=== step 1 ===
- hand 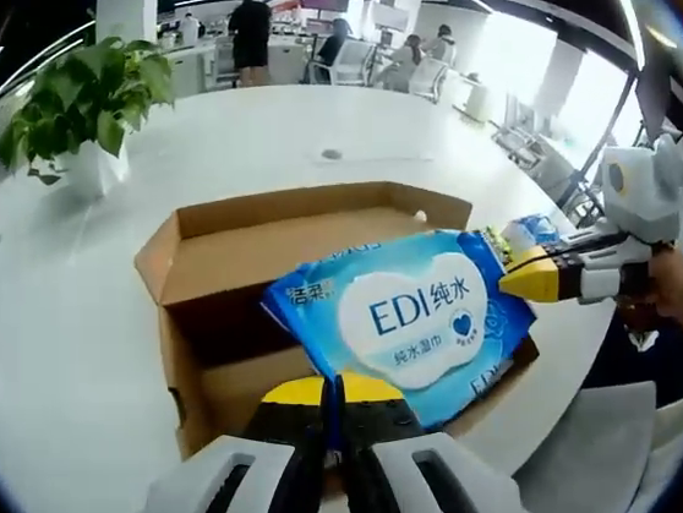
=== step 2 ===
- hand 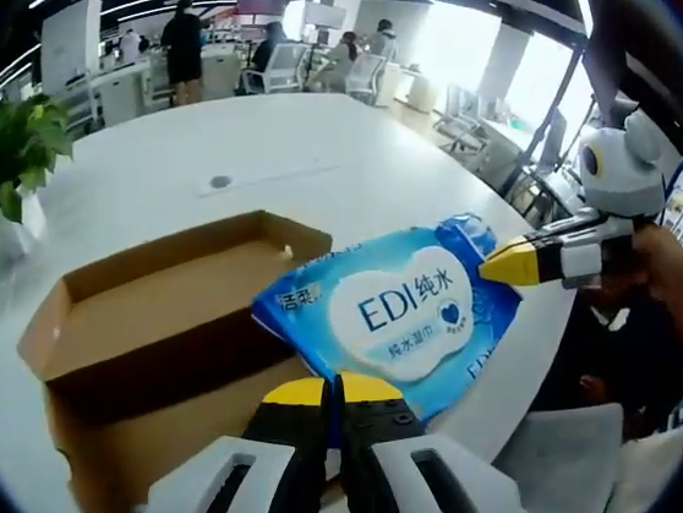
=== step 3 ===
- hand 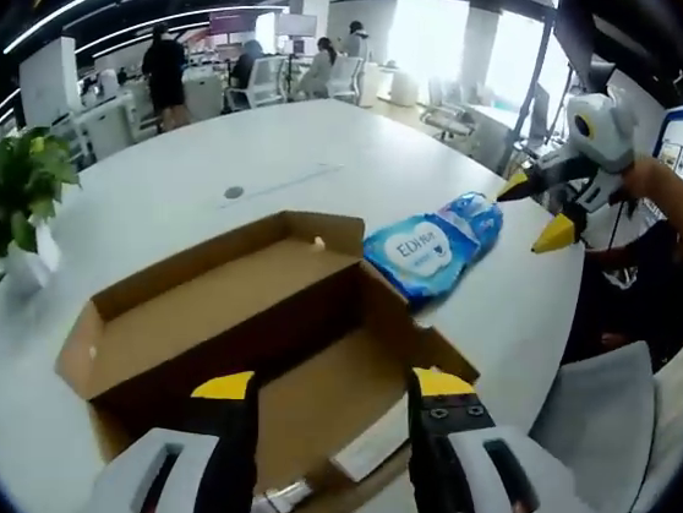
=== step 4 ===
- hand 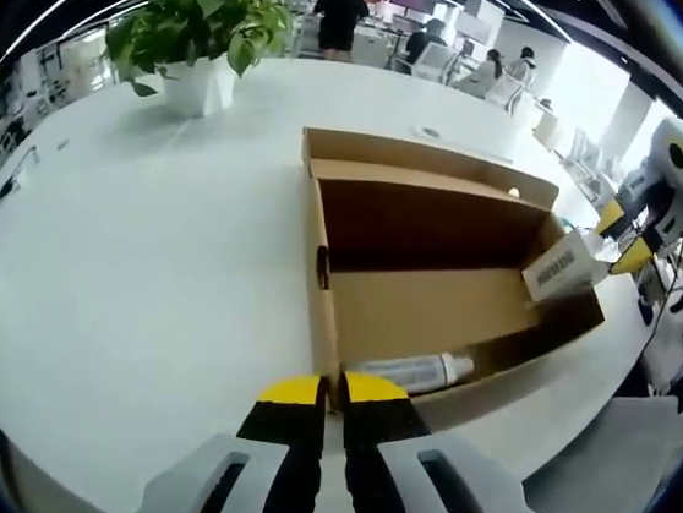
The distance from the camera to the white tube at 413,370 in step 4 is 17.1 centimetres.
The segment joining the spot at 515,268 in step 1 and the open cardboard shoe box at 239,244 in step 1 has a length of 25.7 centimetres.
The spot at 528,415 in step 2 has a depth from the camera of 24.6 centimetres.
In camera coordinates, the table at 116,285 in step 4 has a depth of 18.9 centimetres.
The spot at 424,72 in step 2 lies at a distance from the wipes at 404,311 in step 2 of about 499.7 centimetres.
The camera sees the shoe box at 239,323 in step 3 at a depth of 18.4 centimetres.
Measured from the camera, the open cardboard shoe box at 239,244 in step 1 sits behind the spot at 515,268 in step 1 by 9.6 centimetres.
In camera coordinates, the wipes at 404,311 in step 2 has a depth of 14.4 centimetres.
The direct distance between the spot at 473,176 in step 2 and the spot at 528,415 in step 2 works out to 66.7 centimetres.
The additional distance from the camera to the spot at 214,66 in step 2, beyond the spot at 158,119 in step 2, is 132.4 centimetres.
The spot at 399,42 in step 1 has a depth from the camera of 271.3 centimetres.
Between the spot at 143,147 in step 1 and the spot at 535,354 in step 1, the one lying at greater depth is the spot at 143,147 in step 1.
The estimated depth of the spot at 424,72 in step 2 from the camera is 359.4 centimetres.
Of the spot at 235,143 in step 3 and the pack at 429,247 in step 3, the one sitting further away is the spot at 235,143 in step 3.
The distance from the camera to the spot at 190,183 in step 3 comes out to 46.8 centimetres.
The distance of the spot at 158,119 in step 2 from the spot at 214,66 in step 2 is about 215.8 centimetres.
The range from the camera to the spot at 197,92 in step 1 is 210.1 centimetres.
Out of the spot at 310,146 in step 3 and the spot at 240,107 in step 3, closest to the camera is the spot at 310,146 in step 3.
